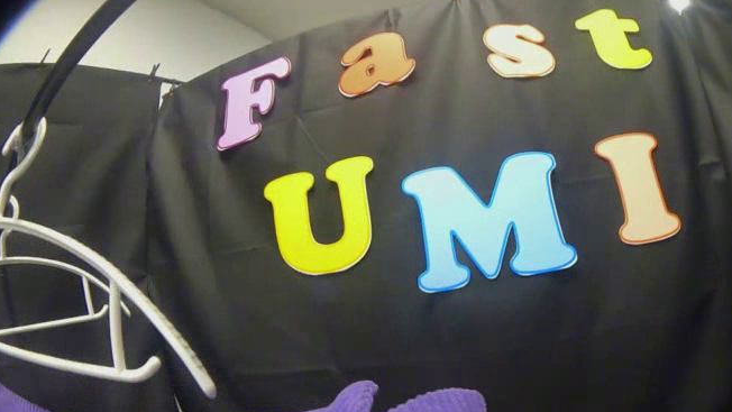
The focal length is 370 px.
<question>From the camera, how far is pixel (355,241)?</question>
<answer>That's 91.2 cm.</answer>
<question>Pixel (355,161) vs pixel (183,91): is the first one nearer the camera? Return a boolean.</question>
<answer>True</answer>
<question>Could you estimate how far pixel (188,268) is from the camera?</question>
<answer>Around 103.2 cm.</answer>
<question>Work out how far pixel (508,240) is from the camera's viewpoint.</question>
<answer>The camera is 78.6 cm from pixel (508,240).</answer>
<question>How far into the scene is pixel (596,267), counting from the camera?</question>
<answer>About 69.4 cm from the camera.</answer>
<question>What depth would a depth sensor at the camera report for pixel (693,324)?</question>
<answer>Maybe 58.1 cm.</answer>
